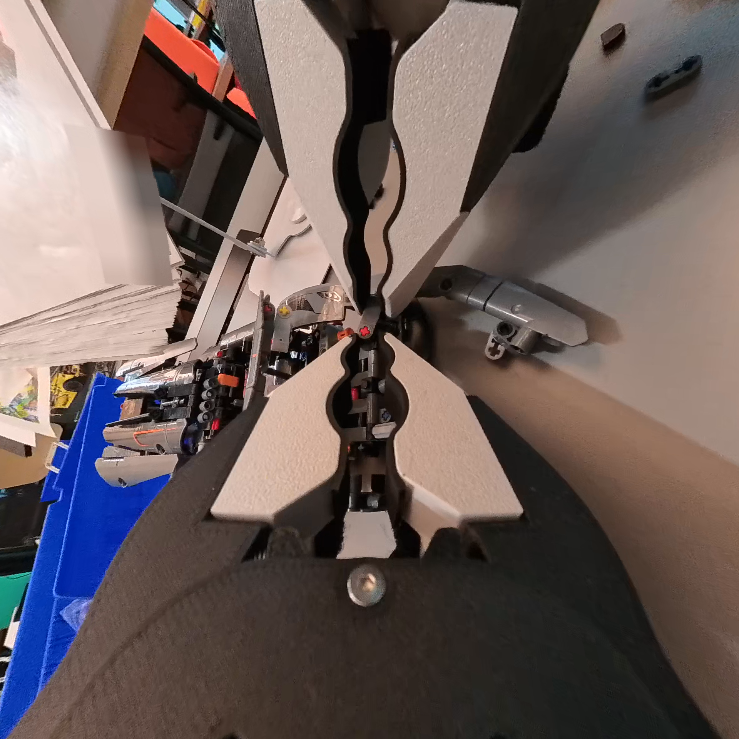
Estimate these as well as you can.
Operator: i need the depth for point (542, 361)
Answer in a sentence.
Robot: Relative to the camera, point (542, 361) sits at a depth of 127 millimetres.
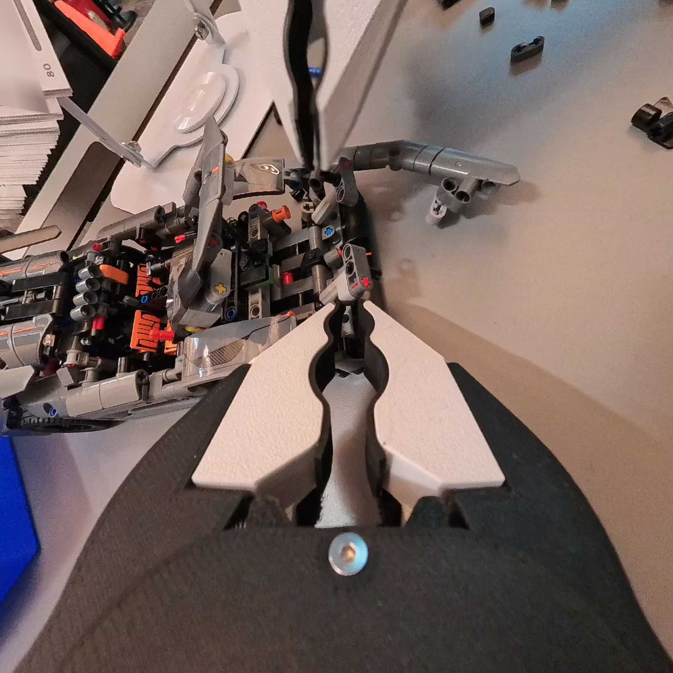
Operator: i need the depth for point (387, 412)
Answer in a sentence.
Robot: Relative to the camera, point (387, 412) sits at a depth of 78 millimetres.
